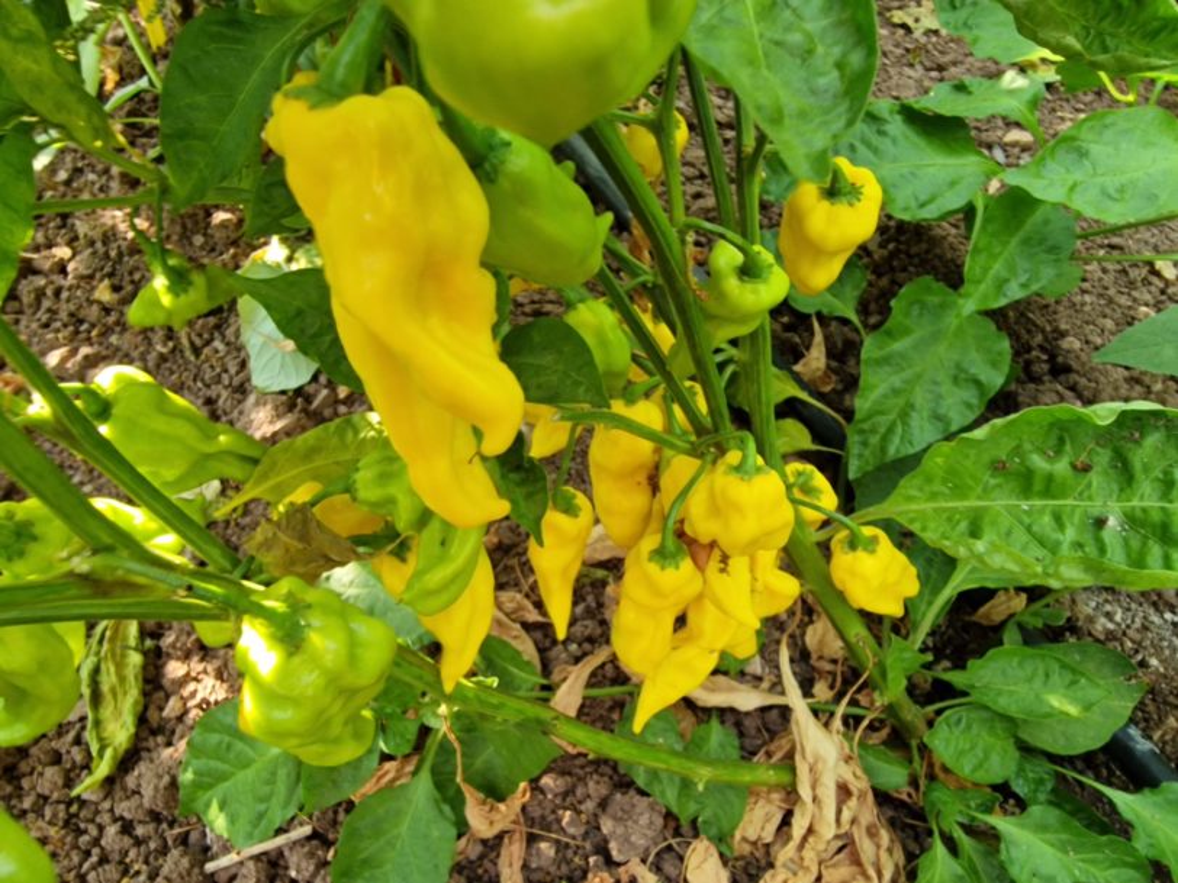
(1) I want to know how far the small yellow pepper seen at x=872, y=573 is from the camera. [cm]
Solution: Approximately 53.1 cm.
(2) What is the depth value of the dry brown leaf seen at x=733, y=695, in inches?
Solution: Approximately 24.2 in.
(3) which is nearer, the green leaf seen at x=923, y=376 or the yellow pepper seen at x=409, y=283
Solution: The yellow pepper.
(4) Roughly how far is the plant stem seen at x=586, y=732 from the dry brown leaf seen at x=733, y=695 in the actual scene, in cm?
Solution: Approximately 9.5 cm.
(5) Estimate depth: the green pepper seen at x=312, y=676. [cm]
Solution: Approximately 42.6 cm.
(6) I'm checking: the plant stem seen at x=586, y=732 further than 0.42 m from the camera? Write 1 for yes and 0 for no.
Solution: 1
